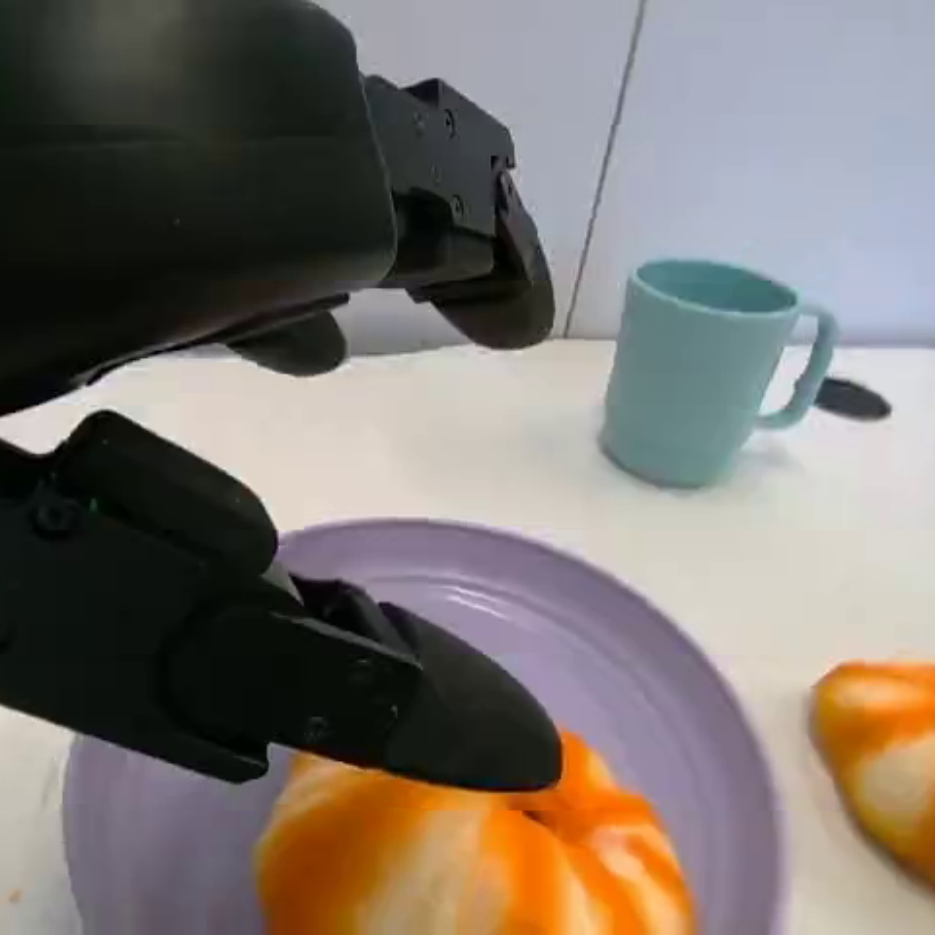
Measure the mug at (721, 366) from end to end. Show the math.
Real span ≈ 11.9 cm
Opposite edges: (698, 486), (740, 269)
Span in pixels = sqrt((740 - 698)^2 + (486 - 269)^2) = 221 px
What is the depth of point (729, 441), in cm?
40.0
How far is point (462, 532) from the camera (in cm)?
30.8
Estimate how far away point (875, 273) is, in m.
0.57
